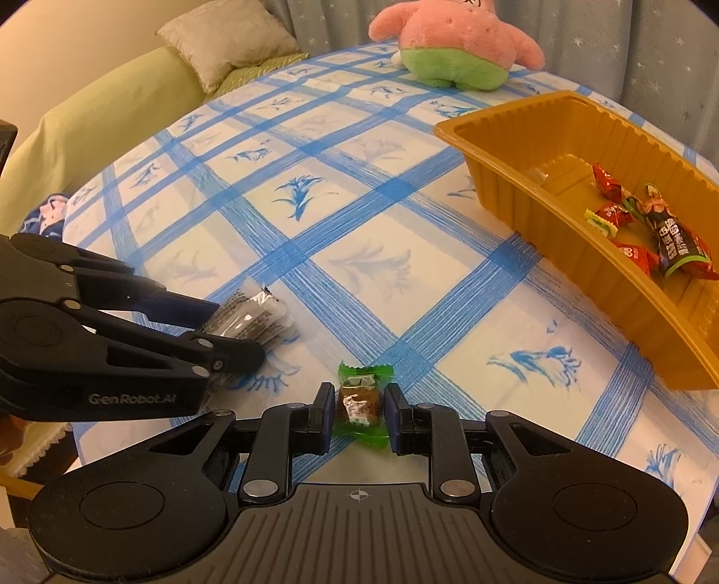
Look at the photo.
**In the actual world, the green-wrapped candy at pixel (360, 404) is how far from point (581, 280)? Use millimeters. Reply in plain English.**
~165mm

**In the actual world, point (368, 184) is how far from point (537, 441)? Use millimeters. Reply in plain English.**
~255mm

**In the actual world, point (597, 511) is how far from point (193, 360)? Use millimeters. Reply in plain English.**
~140mm

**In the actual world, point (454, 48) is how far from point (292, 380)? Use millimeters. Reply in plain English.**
~432mm

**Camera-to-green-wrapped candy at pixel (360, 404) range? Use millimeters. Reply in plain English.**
About 138mm from the camera.

